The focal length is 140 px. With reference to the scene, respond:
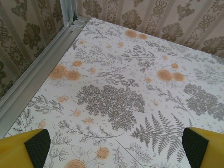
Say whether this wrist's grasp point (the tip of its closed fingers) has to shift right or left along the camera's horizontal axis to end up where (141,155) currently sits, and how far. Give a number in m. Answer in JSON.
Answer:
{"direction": "right", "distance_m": 0.053}

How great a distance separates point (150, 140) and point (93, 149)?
115 mm

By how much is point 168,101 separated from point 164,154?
0.120m

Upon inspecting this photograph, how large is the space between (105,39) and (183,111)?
0.973 ft

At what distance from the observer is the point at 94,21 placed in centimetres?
46.1

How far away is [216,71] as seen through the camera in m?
0.407

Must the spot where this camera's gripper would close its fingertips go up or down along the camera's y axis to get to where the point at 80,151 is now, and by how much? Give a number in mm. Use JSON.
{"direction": "down", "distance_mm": 89}

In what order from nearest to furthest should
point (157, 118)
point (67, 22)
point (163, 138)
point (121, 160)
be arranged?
1. point (121, 160)
2. point (163, 138)
3. point (157, 118)
4. point (67, 22)

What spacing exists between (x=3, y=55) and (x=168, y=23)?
45.3 centimetres

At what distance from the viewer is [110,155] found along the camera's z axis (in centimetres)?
25.1

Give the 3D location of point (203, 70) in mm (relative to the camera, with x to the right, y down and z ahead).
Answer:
(269, -40, 402)

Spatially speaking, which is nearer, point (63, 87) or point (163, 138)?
point (163, 138)

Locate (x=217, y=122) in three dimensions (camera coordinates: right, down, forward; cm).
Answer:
(24.5, 8.9, 31.6)

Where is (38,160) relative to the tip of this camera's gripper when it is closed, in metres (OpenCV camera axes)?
(-0.047, 0.012, -0.012)

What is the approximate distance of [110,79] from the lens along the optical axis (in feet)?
1.124

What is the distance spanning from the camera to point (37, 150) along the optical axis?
0.262 ft

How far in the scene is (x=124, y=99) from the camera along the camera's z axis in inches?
12.48

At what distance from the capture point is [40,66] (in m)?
0.345

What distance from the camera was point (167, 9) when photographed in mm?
395

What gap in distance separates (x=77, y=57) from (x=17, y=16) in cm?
15.7

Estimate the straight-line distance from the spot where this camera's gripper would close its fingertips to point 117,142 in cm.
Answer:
18.9

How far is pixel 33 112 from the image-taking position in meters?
0.275

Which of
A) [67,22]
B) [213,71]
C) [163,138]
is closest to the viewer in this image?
[163,138]

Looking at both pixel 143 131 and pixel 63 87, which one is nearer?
pixel 143 131

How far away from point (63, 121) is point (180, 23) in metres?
0.426

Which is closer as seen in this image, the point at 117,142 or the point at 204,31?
the point at 117,142

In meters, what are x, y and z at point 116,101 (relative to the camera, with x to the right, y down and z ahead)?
(0.008, 0.041, 0.312)
